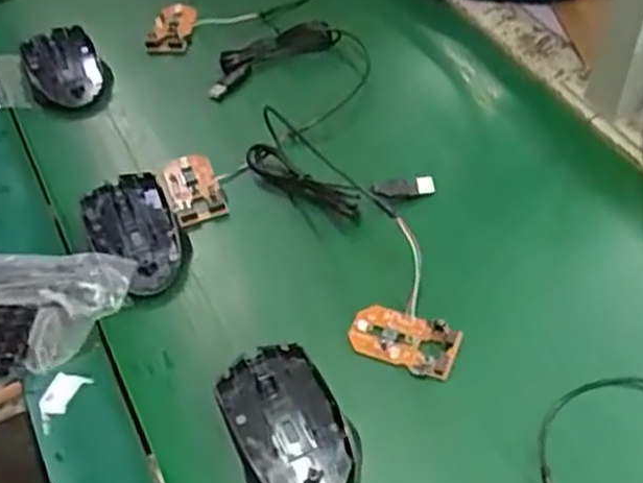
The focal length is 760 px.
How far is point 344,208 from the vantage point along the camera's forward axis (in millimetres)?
551

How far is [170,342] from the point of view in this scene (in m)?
0.50

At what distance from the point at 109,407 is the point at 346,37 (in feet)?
1.28

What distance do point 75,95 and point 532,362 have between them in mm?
457

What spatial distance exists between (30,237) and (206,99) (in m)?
0.18

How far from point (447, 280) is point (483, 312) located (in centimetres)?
4.3

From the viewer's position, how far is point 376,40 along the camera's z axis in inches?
33.40

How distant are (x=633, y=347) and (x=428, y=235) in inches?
7.87

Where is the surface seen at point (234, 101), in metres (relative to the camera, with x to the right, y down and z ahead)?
(-0.075, -0.122, 0.669)

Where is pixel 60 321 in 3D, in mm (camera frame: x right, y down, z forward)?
(-166, 51, 497)

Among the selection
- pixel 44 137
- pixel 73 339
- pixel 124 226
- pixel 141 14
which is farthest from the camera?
pixel 141 14

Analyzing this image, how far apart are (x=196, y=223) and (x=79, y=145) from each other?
15.1 centimetres

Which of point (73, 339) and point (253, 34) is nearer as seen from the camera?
point (73, 339)

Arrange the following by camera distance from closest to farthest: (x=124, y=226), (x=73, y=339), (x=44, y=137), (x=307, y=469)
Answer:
(x=307, y=469) → (x=73, y=339) → (x=124, y=226) → (x=44, y=137)

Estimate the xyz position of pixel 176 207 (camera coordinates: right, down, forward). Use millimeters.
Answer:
(-108, -26, 582)

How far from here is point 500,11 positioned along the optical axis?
721 millimetres

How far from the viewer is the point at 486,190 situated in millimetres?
678

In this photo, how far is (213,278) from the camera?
1.780 feet

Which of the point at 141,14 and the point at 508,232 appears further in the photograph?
the point at 141,14

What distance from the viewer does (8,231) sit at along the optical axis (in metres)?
0.62

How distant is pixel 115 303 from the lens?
499mm

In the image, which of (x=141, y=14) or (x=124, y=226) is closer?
(x=124, y=226)

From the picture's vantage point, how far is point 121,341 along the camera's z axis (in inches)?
19.94
